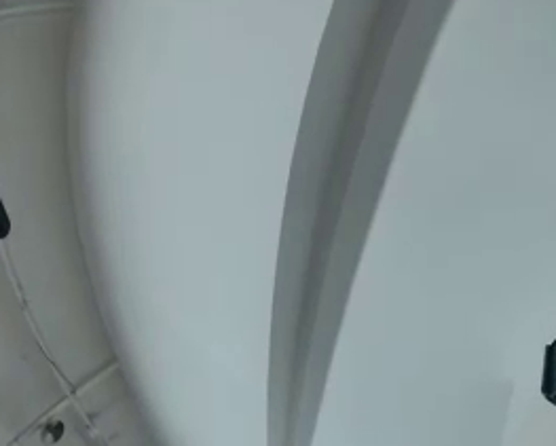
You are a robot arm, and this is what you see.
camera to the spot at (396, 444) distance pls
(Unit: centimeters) Looks like 90.5 centimeters.
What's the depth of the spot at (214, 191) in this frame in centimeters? The depth is 98.5 centimeters.
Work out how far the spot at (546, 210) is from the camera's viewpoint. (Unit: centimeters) Looks like 51.4 centimeters.
